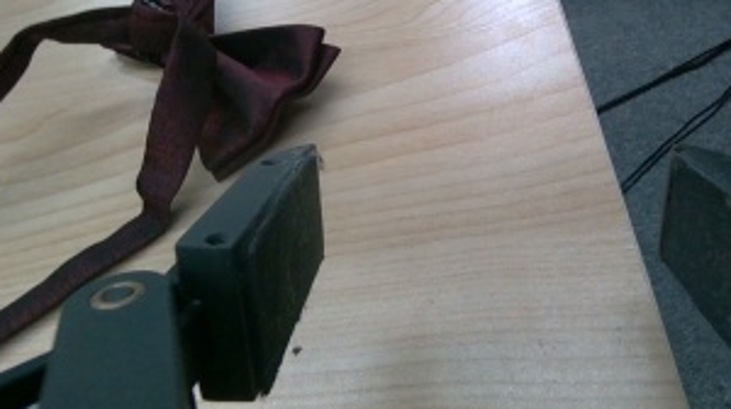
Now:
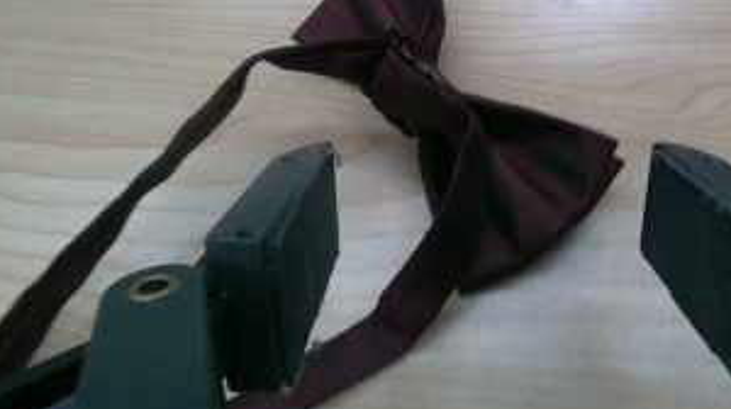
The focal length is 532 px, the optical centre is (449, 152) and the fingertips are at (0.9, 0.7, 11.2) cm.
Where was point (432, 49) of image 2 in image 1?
[198, 17]
